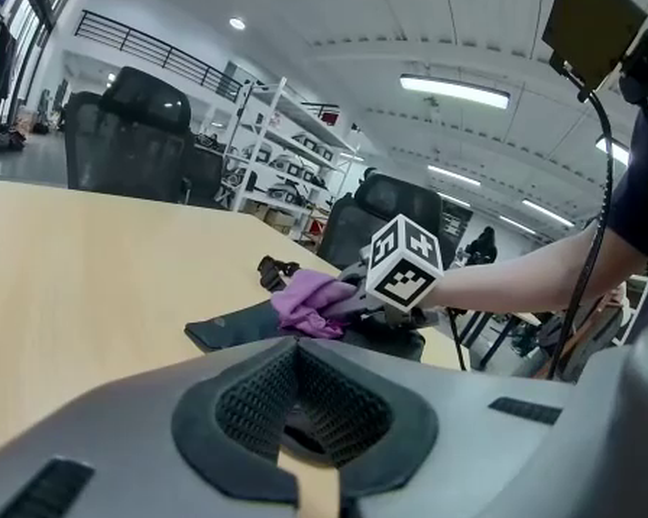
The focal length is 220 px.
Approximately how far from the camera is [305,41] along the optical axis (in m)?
2.22

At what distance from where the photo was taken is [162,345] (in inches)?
8.62

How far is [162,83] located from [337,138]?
116.47 inches

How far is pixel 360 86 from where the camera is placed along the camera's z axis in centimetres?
299.2

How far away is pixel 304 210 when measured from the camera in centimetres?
330.7

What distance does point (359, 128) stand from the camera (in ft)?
14.08

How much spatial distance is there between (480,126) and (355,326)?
13.245ft

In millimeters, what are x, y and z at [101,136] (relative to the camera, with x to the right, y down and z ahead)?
(-691, -372, 410)

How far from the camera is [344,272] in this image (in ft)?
1.21

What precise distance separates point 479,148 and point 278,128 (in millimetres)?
3536

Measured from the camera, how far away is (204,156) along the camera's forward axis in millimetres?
2065

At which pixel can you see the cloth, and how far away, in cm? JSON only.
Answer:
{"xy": [308, 301], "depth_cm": 32.6}

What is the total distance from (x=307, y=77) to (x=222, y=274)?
4033 mm

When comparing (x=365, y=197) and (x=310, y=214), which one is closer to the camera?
(x=365, y=197)

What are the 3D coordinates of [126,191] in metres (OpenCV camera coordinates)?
(-0.696, -0.226, 0.564)

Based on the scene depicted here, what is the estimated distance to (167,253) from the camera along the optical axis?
1.287 ft

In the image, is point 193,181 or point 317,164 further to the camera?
point 317,164

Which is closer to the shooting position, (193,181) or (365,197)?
(365,197)
